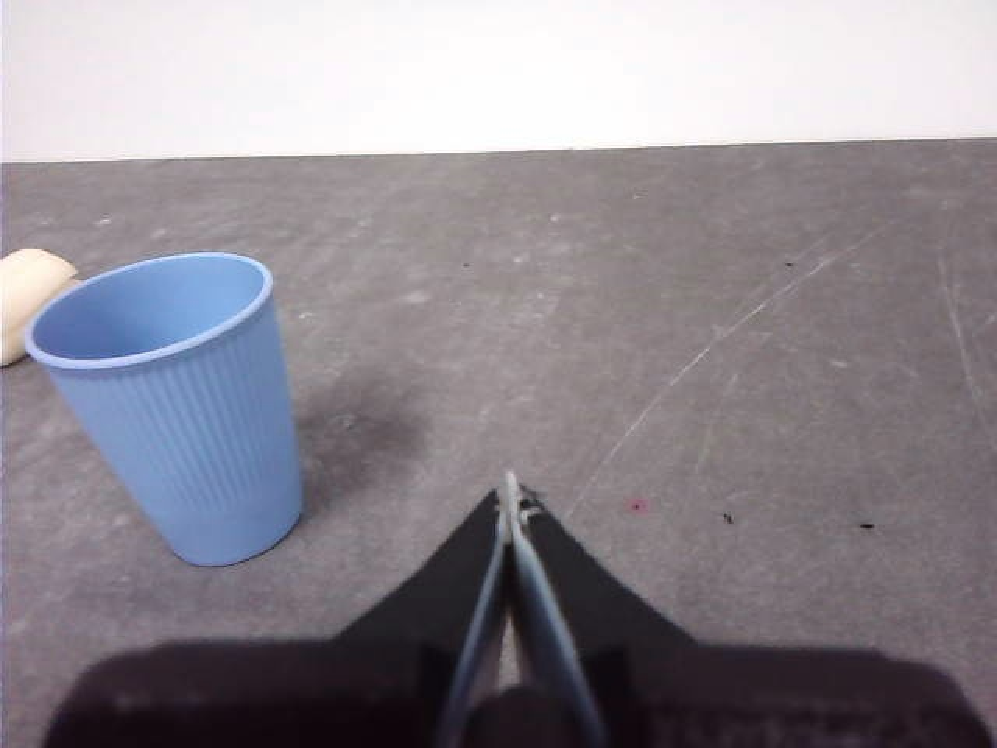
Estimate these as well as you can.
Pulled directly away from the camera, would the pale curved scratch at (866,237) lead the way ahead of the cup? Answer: yes
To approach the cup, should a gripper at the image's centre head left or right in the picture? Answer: left
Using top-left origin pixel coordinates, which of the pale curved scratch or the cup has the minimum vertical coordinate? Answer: the pale curved scratch
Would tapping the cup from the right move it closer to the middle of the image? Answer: no
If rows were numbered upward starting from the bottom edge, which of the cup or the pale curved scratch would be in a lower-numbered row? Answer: the cup
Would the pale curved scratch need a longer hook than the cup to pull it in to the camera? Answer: yes
